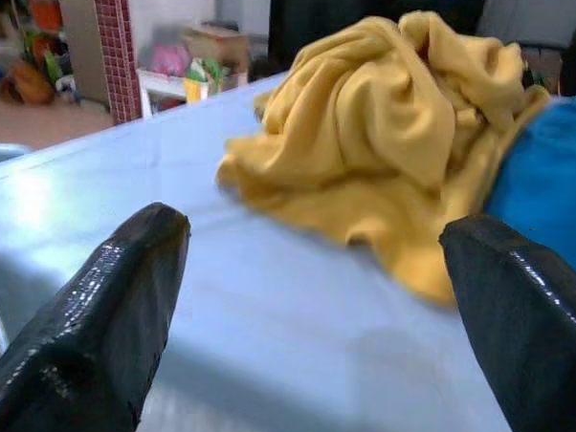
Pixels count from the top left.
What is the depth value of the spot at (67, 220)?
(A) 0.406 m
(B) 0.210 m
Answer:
B
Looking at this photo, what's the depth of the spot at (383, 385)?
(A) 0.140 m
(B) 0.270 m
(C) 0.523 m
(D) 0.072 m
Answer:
A
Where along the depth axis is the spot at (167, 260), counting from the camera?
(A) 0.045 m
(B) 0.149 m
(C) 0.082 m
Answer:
C
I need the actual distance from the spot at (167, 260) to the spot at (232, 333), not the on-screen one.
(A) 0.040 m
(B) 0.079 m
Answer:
B
